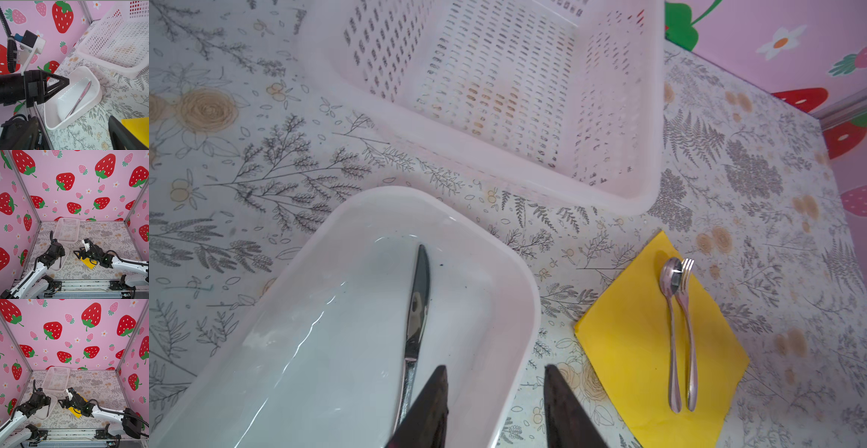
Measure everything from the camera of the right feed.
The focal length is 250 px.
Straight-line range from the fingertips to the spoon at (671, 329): 30 centimetres.
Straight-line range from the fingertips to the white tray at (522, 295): 11 centimetres.
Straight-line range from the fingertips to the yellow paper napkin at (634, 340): 26 centimetres.
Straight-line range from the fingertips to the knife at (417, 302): 15 centimetres.
